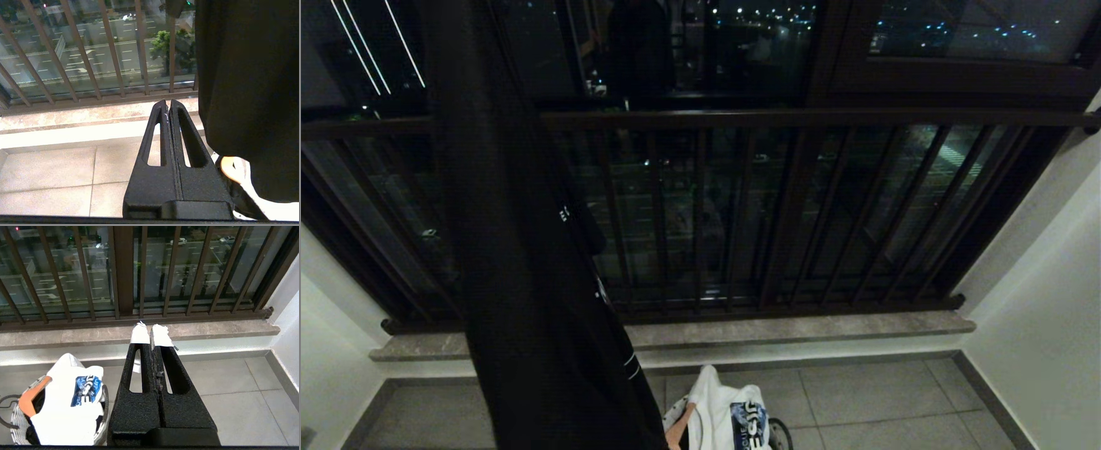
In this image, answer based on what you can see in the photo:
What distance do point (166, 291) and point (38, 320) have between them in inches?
28.06

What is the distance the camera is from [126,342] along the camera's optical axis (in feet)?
3.610

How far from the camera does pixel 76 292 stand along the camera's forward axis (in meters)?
0.973

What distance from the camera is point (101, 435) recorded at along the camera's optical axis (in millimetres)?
745

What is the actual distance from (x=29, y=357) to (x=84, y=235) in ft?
2.613

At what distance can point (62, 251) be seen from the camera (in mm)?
800

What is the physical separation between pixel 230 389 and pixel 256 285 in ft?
1.981

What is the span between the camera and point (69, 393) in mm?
784

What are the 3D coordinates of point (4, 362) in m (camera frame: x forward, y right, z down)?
(1.141, -0.882, 0.147)

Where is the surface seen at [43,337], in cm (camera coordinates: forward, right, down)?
(105.1, -57.9, -0.1)

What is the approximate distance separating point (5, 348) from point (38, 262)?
1.738ft

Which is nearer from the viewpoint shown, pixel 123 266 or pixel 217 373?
pixel 123 266

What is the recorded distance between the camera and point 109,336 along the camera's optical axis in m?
1.086

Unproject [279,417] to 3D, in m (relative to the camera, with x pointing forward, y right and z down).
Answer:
(1.147, 0.705, 0.436)

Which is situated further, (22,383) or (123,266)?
(22,383)

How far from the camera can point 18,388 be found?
3.764 ft

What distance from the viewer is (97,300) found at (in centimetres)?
104.1

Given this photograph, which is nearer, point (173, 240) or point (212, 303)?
point (173, 240)

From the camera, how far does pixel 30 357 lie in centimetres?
114.7

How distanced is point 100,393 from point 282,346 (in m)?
1.087

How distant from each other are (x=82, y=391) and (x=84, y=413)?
0.283ft
